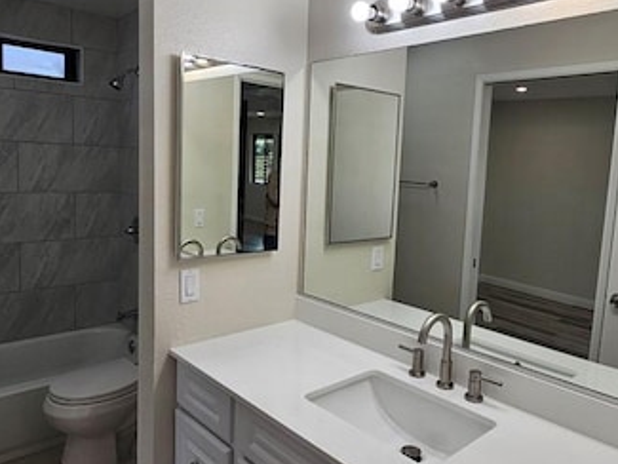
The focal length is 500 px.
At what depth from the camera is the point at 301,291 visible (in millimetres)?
2196

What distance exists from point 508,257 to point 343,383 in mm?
665

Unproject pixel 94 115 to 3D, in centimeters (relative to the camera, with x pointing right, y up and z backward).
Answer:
(-142, 78, -339)

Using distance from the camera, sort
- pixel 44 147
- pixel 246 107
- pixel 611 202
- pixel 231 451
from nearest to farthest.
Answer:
pixel 611 202, pixel 231 451, pixel 246 107, pixel 44 147

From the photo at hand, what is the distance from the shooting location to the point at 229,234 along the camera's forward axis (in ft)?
6.34

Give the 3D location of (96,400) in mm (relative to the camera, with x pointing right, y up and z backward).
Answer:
(-1013, -806, -2465)

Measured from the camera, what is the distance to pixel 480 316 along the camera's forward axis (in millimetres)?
1621

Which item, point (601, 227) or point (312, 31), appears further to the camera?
point (312, 31)

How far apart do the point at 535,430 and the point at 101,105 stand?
3.20 metres

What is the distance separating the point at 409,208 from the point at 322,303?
1.84ft

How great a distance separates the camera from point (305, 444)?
1281 millimetres

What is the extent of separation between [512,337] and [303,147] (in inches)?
43.8

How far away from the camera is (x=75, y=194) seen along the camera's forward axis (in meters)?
3.37

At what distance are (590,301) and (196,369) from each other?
1.23 meters

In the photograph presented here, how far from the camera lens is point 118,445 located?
283 cm

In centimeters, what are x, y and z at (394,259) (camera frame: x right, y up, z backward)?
(33, -10, -189)

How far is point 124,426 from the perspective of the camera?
106 inches

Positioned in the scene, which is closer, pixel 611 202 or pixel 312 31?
pixel 611 202

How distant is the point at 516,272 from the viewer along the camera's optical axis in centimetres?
155

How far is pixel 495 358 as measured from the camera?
1531mm

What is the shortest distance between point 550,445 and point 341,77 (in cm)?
146

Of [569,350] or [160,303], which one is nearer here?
[569,350]

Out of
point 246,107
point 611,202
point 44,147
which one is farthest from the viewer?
point 44,147
